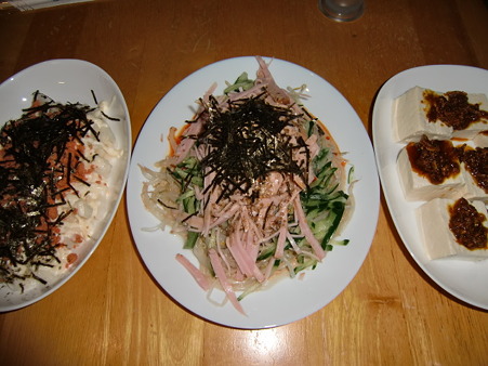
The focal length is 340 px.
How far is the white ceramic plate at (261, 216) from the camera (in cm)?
33.3
